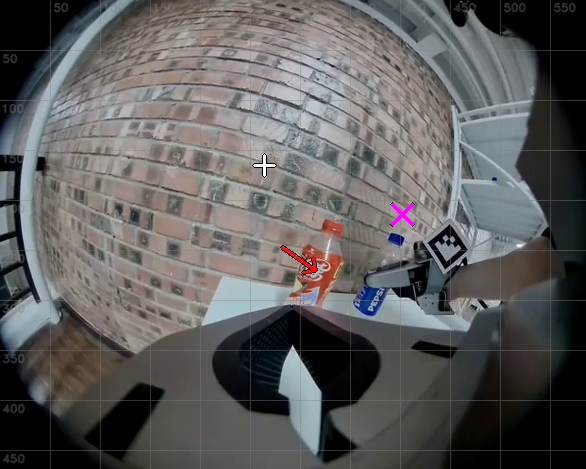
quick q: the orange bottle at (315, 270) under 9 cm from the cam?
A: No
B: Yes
A

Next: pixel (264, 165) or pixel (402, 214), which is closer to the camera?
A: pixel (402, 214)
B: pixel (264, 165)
B

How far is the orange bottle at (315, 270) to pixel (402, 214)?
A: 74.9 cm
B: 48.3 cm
B

